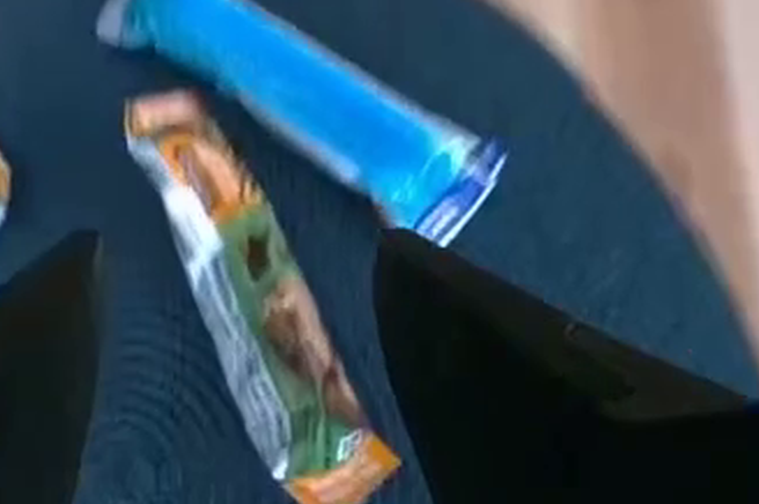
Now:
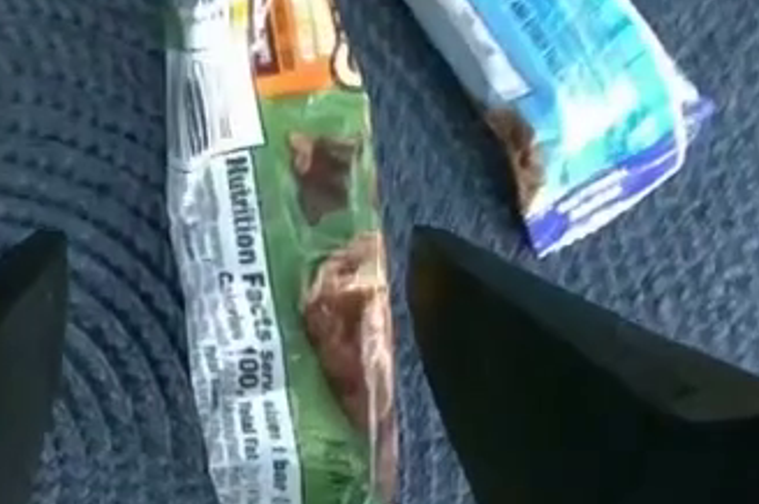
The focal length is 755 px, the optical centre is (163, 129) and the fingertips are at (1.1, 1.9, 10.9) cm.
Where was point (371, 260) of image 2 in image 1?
[290, 291]
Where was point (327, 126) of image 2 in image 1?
[252, 226]
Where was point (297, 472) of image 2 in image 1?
[286, 417]
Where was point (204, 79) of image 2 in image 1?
[181, 225]
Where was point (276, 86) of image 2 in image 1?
[220, 215]
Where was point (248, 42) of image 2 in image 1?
[197, 199]
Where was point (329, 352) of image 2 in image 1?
[283, 345]
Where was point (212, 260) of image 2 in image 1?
[215, 314]
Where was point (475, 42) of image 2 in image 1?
[323, 156]
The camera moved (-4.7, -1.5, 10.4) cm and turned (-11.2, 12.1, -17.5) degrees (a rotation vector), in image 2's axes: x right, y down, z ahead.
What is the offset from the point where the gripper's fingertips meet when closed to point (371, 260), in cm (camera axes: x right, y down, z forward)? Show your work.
Match in image 1: (290, 291)
Lens distortion: small
Without the rotation = (290, 291) rotated by (11.2, -12.1, 17.5) degrees = (100, 148)
Shift in x = 100 - 371 = -271 px
Pixels from centre = 100 - 163 = -63 px
Depth = (focal length · move right - pixels from centre · move ahead) / shift = (755 · (-4.7) - (-63) · 10.4) / (-271) = (-3548.5 - (-655.2)) / (-271) = -2893.3 / (-271) = 10.7 cm
Right of the camera = (x - centre x) · depth / focal length = (371 - 163) · 10.7 / 755 = 2.9 cm
Down from the camera = (y - centre y) · depth / focal length = (260 - 129) · 10.7 / 755 = 1.9 cm
From the fingertips = (right, down, depth) - fingertips = (2.9, 1.9, 10.7) - (1.1, 1.9, 10.9) = (1.8, 0.0, -0.2) cm
Between the fingers? yes
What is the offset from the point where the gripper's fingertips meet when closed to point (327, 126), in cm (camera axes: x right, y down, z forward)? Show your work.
Match in image 1: (252, 226)
Lens distortion: small
Without the rotation = (252, 226) rotated by (11.2, -12.1, 17.5) degrees = (83, 77)
Shift in x = 83 - 327 = -244 px
Pixels from centre = 83 - 163 = -80 px
Depth = (focal length · move right - pixels from centre · move ahead) / shift = (755 · (-4.7) - (-80) · 10.4) / (-244) = (-3548.5 - (-832)) / (-244) = -2716.5 / (-244) = 11.1 cm
Right of the camera = (x - centre x) · depth / focal length = (327 - 163) · 11.1 / 755 = 2.4 cm
Down from the camera = (y - centre y) · depth / focal length = (126 - 129) · 11.1 / 755 = 0.0 cm
From the fingertips = (right, down, depth) - fingertips = (2.4, 0.0, 11.1) - (1.1, 1.9, 10.9) = (1.3, -1.9, 0.2) cm
Between the fingers? maybe
